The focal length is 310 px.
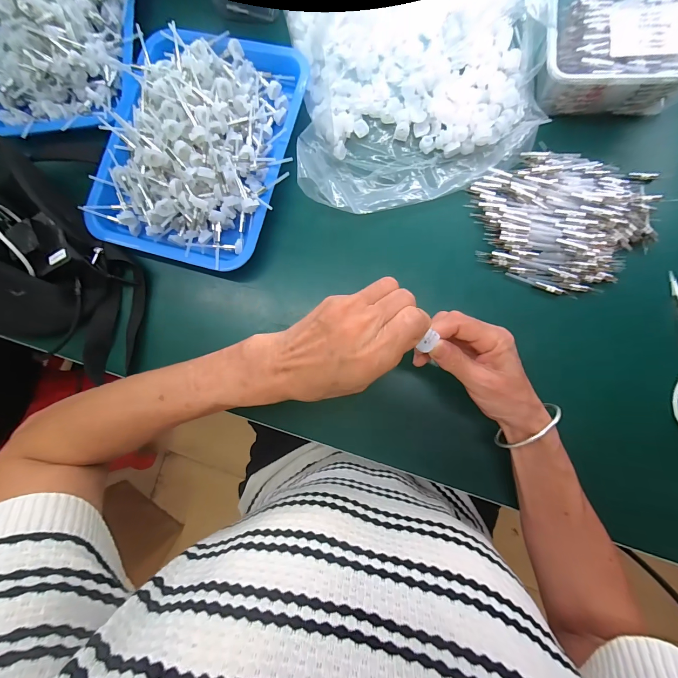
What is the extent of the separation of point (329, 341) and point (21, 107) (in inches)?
22.87

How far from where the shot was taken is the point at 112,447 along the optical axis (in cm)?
23.6

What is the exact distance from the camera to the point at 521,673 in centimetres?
17.2

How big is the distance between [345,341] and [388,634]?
0.570ft

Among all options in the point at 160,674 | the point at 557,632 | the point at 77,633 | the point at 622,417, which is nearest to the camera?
the point at 160,674

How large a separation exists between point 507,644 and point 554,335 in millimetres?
287

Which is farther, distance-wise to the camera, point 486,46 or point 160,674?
point 486,46

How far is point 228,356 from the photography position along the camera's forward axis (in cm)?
24.0

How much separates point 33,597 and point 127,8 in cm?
63.3

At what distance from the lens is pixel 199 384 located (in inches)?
9.25

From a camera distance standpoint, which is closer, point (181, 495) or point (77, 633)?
point (77, 633)

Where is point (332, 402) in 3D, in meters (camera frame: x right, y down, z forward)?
(-0.008, 0.078, 0.378)

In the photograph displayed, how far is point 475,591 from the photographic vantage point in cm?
20.6

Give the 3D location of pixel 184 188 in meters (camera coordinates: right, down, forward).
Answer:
(-0.174, -0.170, 0.346)

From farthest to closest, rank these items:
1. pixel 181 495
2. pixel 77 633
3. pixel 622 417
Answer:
1. pixel 181 495
2. pixel 622 417
3. pixel 77 633

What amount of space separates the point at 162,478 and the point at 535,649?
1248mm

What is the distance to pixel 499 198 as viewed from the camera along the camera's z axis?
34.5 centimetres

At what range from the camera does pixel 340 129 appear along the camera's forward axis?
0.372 metres

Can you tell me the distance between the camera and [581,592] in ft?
0.876

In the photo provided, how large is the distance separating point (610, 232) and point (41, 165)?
666 millimetres

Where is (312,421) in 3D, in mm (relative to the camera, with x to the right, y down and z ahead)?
(-32, 99, 368)

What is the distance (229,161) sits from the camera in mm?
348

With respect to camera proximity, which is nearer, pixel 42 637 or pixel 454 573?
pixel 42 637
